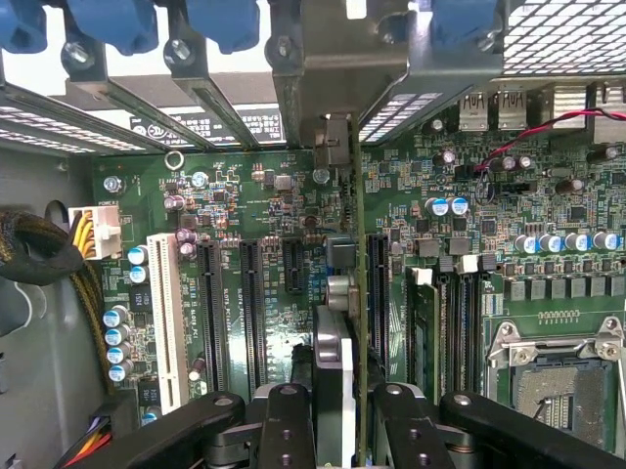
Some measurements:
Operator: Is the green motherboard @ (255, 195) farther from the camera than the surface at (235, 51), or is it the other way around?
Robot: the green motherboard @ (255, 195)
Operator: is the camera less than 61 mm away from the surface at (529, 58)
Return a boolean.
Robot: false
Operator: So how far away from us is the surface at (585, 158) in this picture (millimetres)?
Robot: 191 mm
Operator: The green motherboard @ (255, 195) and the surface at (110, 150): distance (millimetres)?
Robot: 66 mm
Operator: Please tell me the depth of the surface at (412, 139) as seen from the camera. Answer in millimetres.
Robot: 186 mm
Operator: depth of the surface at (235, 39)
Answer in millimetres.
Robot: 71 mm
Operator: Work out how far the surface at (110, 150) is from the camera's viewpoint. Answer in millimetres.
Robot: 166 mm
